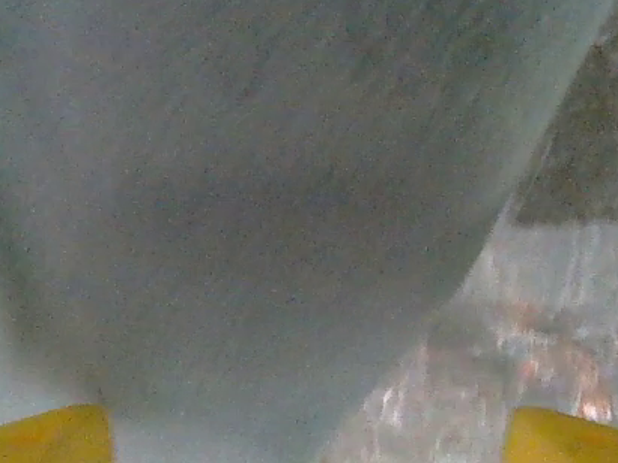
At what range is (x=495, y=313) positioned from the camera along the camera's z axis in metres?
0.12

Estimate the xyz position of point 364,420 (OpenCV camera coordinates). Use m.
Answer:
(0.015, 0.050, 0.156)

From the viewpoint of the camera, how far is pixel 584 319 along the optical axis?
0.372 ft

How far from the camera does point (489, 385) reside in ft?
0.43

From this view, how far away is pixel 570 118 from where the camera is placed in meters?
0.09

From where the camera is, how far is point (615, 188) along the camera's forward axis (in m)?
0.10

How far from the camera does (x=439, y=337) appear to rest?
12.7 centimetres

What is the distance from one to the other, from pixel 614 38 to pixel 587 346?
0.207 ft

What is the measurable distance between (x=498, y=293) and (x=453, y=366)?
0.03m

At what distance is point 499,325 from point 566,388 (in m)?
0.02

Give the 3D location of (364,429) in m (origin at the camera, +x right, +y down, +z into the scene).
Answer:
(0.015, 0.052, 0.156)

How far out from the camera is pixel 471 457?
151mm

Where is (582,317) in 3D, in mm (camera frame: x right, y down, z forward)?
(53, 17, 113)

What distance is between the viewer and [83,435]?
85mm

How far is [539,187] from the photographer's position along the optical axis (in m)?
0.10
